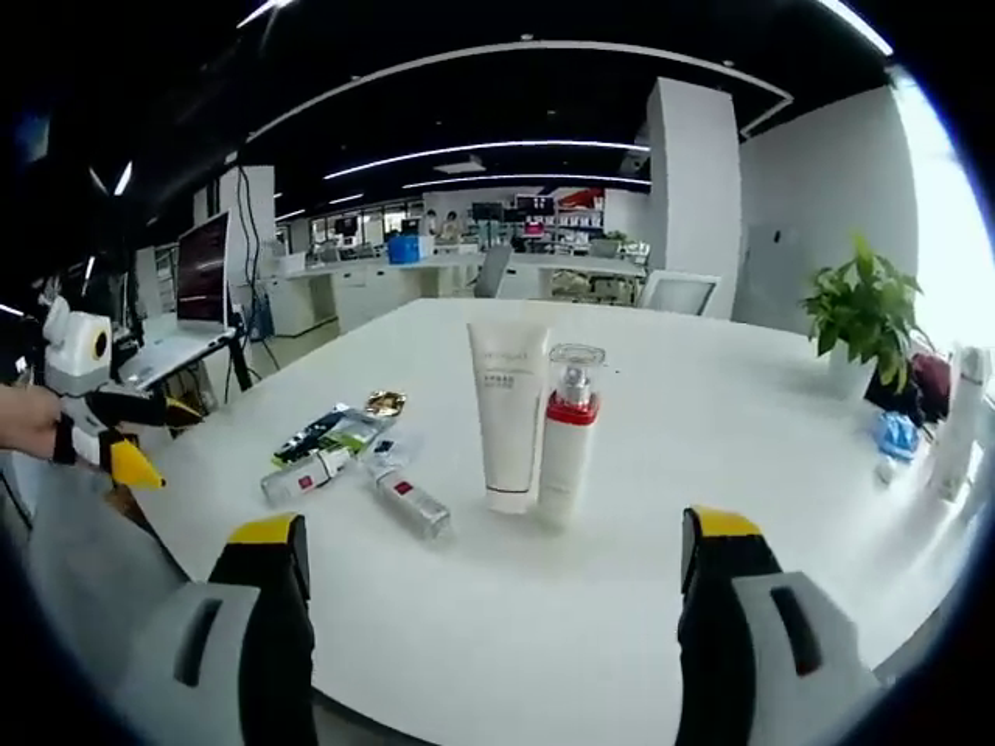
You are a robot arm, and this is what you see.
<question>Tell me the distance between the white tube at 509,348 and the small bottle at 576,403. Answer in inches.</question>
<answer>roughly 2.5 inches</answer>
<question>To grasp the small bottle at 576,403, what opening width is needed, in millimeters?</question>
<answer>roughly 37 millimeters</answer>
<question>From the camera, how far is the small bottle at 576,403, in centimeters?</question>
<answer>roughly 23.0 centimeters</answer>
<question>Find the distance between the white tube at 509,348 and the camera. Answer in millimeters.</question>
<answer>roughly 236 millimeters</answer>
